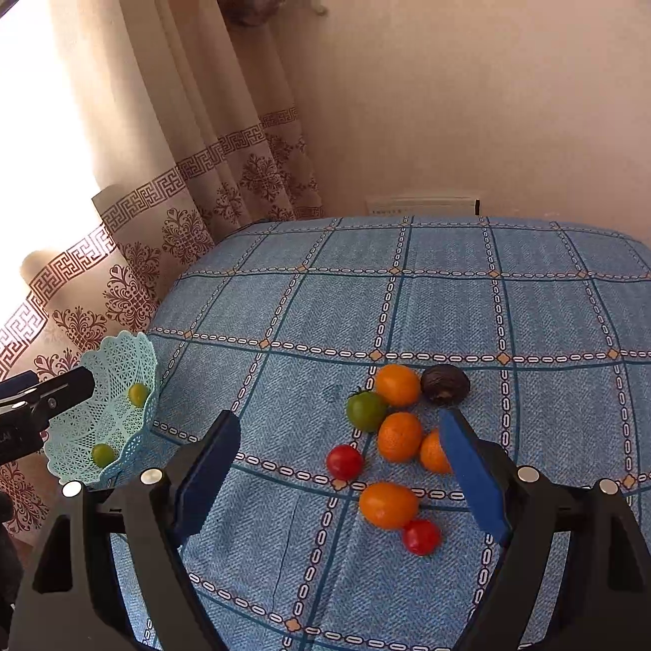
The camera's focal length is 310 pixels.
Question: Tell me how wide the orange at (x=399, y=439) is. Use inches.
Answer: It's about 1.3 in across.

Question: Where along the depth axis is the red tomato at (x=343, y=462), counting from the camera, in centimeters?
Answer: Estimated at 21.9 cm.

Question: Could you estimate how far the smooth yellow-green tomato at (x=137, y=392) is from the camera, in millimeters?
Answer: 303 mm or so.

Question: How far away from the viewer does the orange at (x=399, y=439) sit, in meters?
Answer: 0.211 m from the camera.

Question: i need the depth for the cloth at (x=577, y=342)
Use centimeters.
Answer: Roughly 24.5 cm.

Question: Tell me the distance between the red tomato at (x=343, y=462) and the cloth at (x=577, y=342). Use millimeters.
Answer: About 255 mm.

